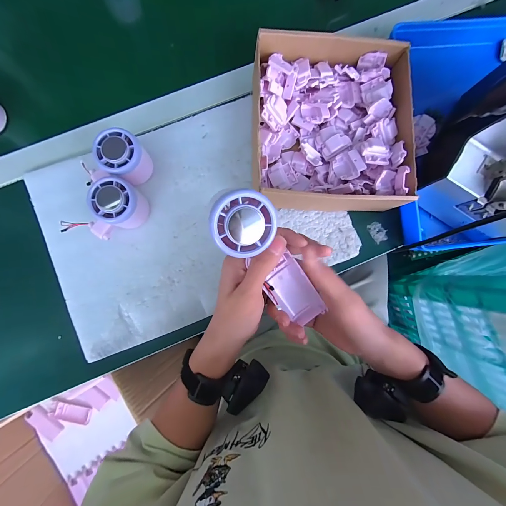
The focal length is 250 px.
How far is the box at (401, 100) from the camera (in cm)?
33.6
